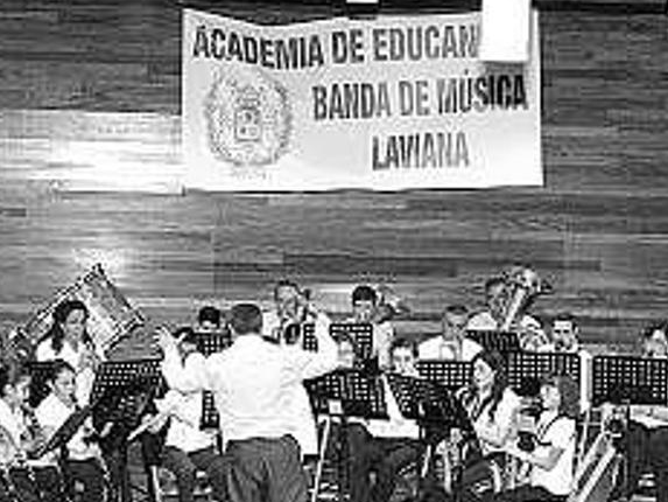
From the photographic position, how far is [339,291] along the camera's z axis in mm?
14783

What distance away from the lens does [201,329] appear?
39.0 ft

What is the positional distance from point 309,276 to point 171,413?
357cm

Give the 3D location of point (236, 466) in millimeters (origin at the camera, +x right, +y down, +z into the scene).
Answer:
(-501, 1102, 10241)

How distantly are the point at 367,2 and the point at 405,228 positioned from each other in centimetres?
691

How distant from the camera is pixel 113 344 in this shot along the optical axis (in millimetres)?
13146

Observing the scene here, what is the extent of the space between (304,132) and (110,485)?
13.3ft

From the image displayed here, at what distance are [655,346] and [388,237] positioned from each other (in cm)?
356

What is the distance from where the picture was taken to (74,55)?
14641 millimetres

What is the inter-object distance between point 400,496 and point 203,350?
1.83 m

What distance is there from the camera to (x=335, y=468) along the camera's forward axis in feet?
38.6

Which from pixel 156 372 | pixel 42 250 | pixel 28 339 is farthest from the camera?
pixel 42 250

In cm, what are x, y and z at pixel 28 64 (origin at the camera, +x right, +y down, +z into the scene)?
(-223, -136, 1461)

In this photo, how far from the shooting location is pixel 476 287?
14819mm

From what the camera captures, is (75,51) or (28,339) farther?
(75,51)

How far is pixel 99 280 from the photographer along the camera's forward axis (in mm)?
13398

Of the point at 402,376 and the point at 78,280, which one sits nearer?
the point at 402,376

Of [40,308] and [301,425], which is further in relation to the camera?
[40,308]

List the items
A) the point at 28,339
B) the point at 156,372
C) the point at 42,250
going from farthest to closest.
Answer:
the point at 42,250
the point at 28,339
the point at 156,372

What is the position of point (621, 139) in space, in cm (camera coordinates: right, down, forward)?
(216, -83, 1487)

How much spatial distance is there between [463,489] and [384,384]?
0.79m

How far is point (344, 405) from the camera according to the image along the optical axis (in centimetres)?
1077

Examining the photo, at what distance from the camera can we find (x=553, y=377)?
1104 centimetres
